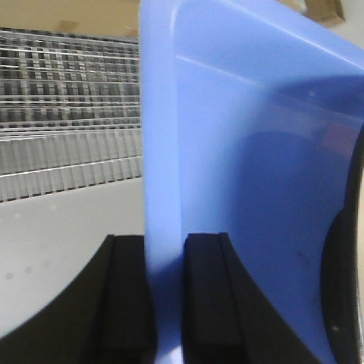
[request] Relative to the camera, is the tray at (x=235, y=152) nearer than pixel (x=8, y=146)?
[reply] yep
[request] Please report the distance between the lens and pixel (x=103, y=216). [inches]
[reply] 48.8 inches
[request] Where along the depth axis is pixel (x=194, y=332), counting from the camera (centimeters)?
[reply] 7.2 centimeters
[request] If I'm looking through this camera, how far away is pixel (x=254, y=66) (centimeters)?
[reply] 18.5 centimeters
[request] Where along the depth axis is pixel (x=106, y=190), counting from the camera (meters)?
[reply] 1.251 meters
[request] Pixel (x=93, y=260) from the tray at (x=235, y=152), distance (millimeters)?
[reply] 108 millimeters
